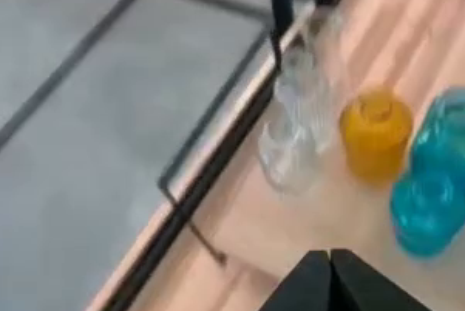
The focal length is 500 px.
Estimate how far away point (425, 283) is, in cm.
49.0
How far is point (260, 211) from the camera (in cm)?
55.4
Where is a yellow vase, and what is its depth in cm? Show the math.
Position in the image: (374, 119)
Edges: (342, 136), (410, 136)
Span in pixels = 410 - 342 = 68 px
Actual span ≈ 6.6 cm
Distance = focal length · actual span / span in pixels = 500 · 6.6 / 68 = 48.5 cm
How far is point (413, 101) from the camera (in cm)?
65.3
